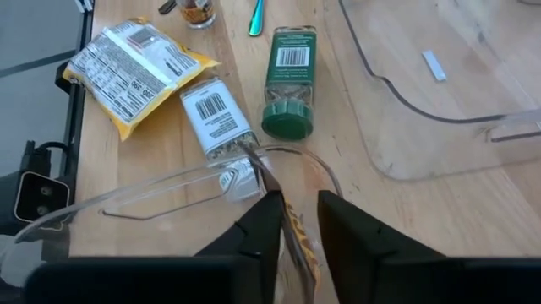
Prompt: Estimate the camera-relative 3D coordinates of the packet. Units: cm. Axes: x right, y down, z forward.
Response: (-14.3, -8.8, 27.7)

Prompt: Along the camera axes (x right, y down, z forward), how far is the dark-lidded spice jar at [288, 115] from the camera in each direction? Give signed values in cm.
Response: (1.4, -3.1, 22.1)

